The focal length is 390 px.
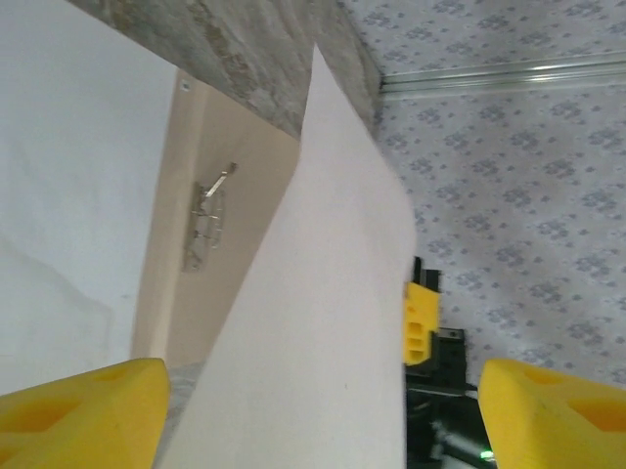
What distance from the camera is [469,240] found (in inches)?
29.90

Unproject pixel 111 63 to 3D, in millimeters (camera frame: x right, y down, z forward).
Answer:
(-175, -146, 323)

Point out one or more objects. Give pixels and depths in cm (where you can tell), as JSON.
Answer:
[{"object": "grey clip", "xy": [207, 223], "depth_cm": 43.9}, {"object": "paper", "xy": [323, 333]}]

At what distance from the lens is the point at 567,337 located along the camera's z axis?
0.655 meters

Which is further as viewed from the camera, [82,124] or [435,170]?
[435,170]

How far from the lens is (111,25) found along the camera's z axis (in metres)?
0.321

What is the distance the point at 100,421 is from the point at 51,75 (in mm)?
310

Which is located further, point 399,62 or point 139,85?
point 399,62

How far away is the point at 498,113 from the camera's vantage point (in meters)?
0.778

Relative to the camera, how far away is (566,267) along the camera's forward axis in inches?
26.57

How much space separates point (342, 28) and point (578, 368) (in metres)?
0.706

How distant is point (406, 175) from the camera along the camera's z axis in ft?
2.783

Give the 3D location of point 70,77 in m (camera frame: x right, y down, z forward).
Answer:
(-0.193, -0.123, 0.296)

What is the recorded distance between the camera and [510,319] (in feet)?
2.301

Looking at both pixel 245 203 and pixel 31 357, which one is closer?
pixel 31 357

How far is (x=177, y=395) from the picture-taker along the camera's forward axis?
42.7 centimetres

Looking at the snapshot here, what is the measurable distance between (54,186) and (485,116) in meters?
0.769

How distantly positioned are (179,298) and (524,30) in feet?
2.330
